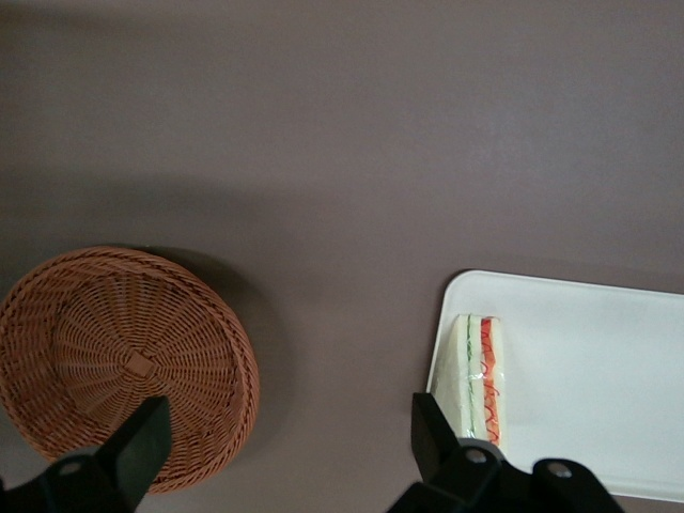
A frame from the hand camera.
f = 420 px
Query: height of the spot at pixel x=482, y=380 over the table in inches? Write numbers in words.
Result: two inches
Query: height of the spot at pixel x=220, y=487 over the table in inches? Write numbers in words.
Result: zero inches
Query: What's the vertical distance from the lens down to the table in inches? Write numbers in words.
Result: eighteen inches
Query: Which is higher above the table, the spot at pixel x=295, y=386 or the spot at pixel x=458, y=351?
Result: the spot at pixel x=458, y=351
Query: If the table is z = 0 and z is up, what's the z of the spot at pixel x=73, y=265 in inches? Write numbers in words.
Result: two inches
